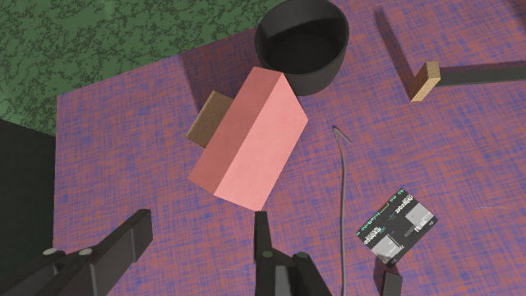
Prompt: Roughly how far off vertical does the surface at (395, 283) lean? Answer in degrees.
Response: 90 deg.

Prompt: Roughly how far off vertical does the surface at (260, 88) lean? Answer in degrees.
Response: 75 deg.

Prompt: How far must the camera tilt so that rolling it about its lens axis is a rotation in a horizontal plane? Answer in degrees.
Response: 20 deg.

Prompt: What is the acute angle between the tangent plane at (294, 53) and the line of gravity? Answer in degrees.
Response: 90 deg.

